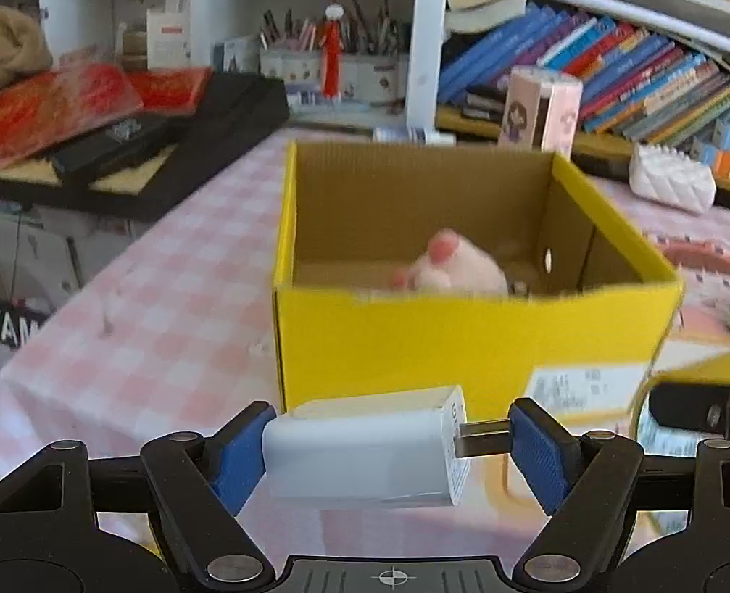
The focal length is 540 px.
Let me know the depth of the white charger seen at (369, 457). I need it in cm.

12.2 cm

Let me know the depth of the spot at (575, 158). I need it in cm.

76.6 cm

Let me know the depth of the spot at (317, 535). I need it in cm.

31.9 cm

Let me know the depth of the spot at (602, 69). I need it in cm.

71.6 cm

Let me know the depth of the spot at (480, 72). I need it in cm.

77.2 cm

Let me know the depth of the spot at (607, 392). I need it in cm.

32.9 cm

